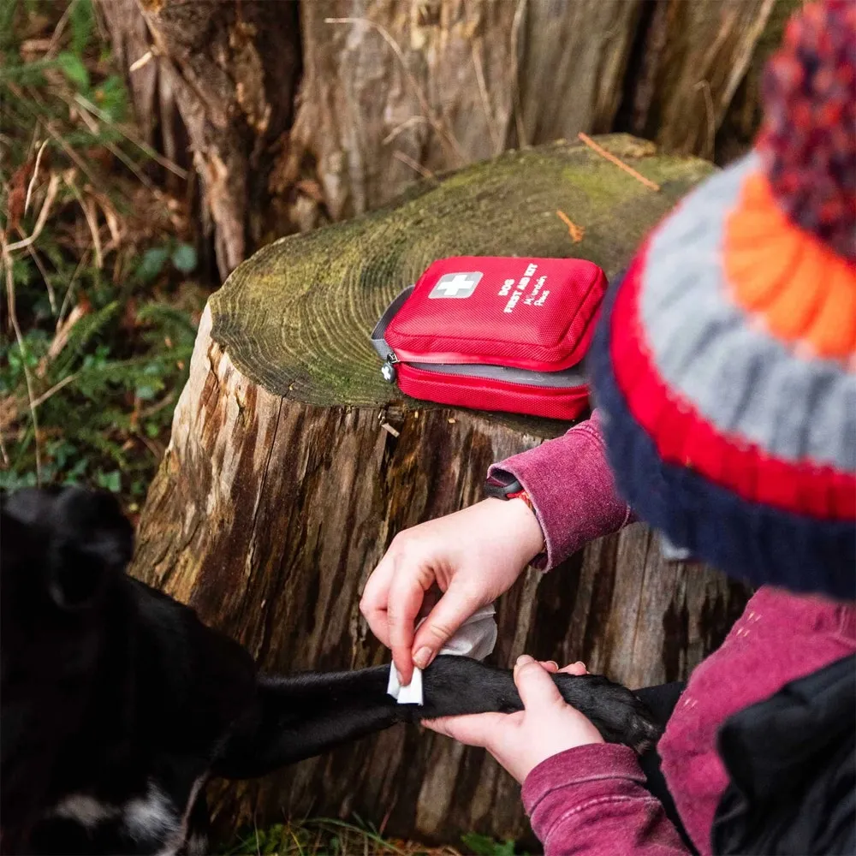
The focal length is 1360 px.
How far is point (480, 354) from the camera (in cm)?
97.4
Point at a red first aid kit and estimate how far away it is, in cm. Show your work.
Location: (495, 335)
Edge pixels: (373, 343), (594, 324)
Span in pixels = √((594 − 373)² + (343 − 324)²) = 222 px
True span ≈ 16.2 cm
Depth = focal length × true span / span in pixels = 1360 × 16.2 / 222 = 99.2 cm
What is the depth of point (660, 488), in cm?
64.9
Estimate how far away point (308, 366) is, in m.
1.026
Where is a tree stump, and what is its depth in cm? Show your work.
Location: (395, 465)
Edge pixels: (344, 814), (447, 177)
Span in pixels = √((447 − 344)² + (814 − 177)²) = 645 px
True span ≈ 51.3 cm
Depth = focal length × true span / span in pixels = 1360 × 51.3 / 645 = 108.2 cm
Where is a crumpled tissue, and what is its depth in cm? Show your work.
Location: (458, 645)
Edge pixels: (393, 697), (496, 614)
Span in pixels = √((496 − 393)² + (697 − 614)²) = 132 px
True span ≈ 9.1 cm
Depth = focal length × true span / span in pixels = 1360 × 9.1 / 132 = 93.8 cm
